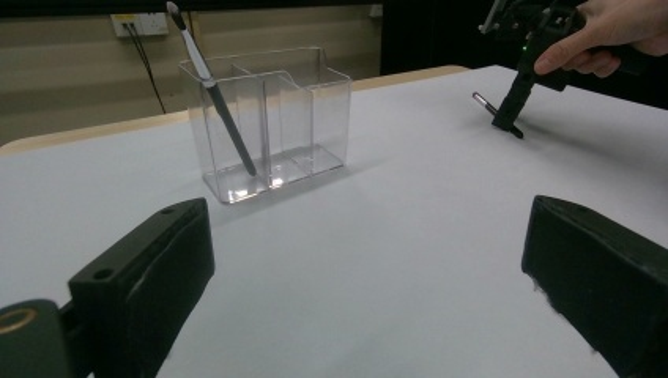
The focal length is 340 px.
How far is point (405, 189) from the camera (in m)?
0.308
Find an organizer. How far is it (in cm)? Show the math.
Location: (285, 93)
Opposite edges: (194, 135), (348, 105)
Size in the image = √((348 − 194)² + (135 − 105)²) = 157 px
Real size ≈ 13.1 cm
Depth = focal length × real size ÷ size in the image = 340 × 13.1 ÷ 157 = 28.4 cm
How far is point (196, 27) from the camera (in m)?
1.344
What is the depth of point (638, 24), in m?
0.318
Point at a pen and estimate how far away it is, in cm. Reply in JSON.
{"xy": [192, 51], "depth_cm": 20.8}
